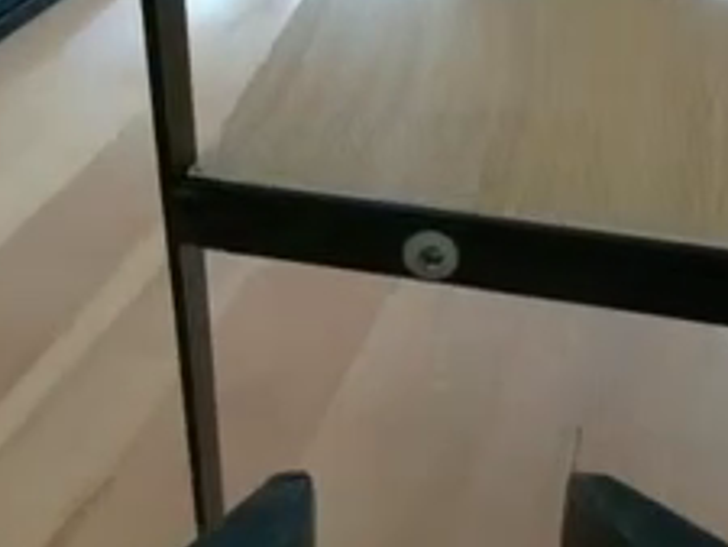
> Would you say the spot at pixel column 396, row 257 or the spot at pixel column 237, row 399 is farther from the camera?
spot at pixel column 237, row 399
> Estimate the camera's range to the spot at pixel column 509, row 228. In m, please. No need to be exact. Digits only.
0.13
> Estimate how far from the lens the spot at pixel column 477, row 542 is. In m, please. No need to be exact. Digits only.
0.28
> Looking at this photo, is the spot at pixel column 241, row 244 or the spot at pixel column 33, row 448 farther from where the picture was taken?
spot at pixel column 33, row 448
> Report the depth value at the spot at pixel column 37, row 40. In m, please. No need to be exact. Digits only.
0.53
